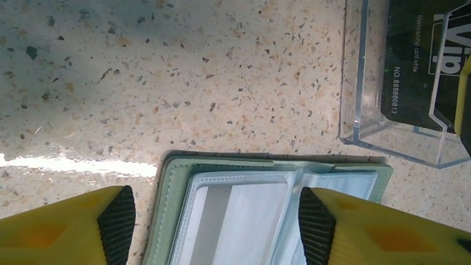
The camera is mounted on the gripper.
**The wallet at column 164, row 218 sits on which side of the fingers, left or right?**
left

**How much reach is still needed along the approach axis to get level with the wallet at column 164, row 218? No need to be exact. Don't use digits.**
three centimetres

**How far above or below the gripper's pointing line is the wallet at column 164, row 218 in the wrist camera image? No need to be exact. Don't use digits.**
down by five centimetres

